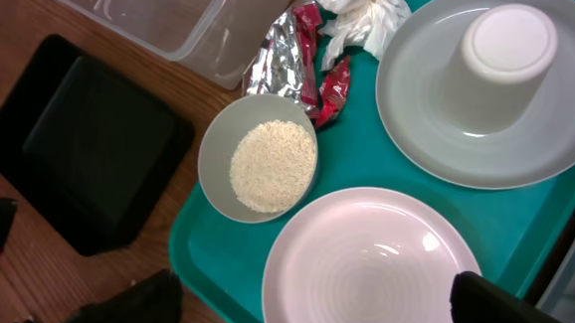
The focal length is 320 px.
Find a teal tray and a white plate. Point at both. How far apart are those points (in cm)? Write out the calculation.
Teal tray: pixel (509, 222), depth ≈ 26.6 cm
White plate: pixel (370, 254), depth ≈ 29.0 cm
Gap in the image plane ≈ 11.6 cm
Depth gap = 29.0 − 26.6 = 2.4 cm
Straight-line distance = √(gap in the image plane² + depth gap²) = √(11.6² + 2.4²) = 11.8 cm
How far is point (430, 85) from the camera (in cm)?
30.4
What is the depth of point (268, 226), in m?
0.328
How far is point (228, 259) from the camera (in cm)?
33.5
